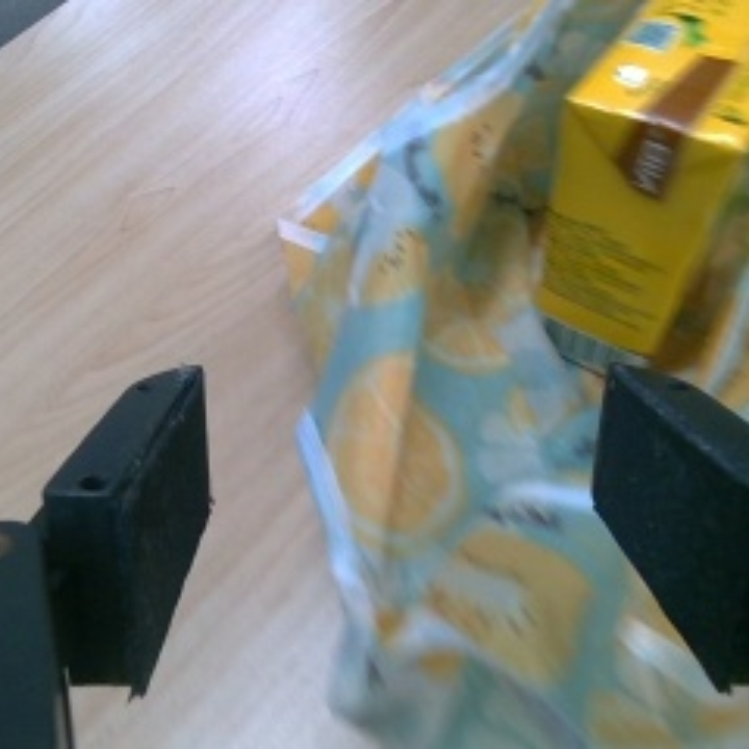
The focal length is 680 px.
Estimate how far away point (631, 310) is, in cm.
19.5
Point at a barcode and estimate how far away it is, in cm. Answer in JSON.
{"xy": [653, 35], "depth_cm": 15.8}
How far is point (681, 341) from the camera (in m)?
0.202
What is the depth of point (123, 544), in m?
0.069
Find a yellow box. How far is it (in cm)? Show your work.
Pixel: (678, 101)
Edges: (571, 92), (741, 183)
Span in pixels = √((741 - 571)² + (183 - 92)²) = 193 px
Real span ≈ 4.2 cm
Depth = focal length × real span / span in pixels = 680 × 4.2 / 193 = 14.8 cm
